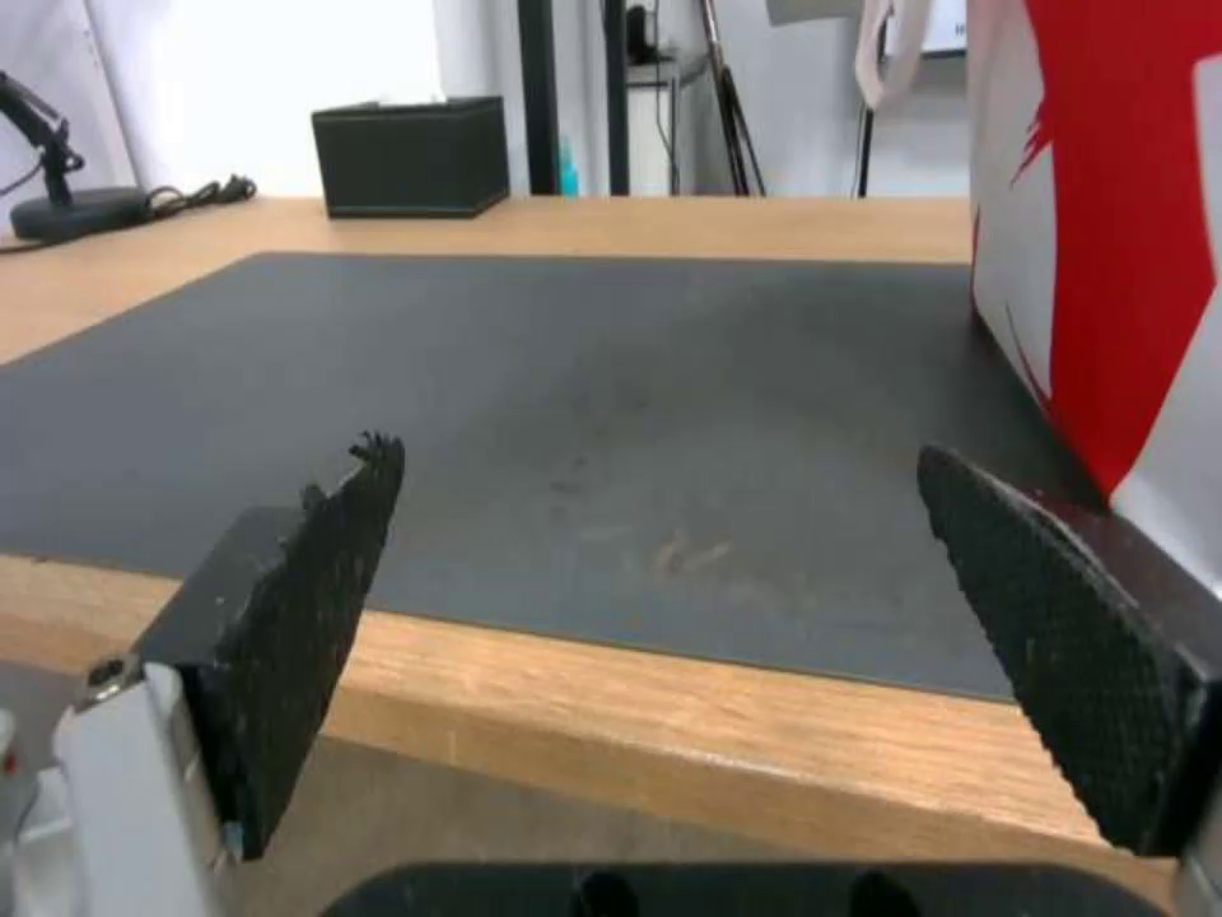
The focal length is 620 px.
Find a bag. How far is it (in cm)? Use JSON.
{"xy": [1092, 93], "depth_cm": 20.9}
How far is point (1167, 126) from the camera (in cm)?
18.8
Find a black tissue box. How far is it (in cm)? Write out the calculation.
Position in the image: (392, 161)
Edge pixels: (319, 165), (505, 155)
Size in pixels = sqrt((505 - 319)**2 + (165 - 155)**2) = 186 px
Physical size ~ 22.6 cm
Depth = focal length * physical size / size in pixels = 620 * 22.6 / 186 = 75.3 cm
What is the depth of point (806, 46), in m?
2.62
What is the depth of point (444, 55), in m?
0.83
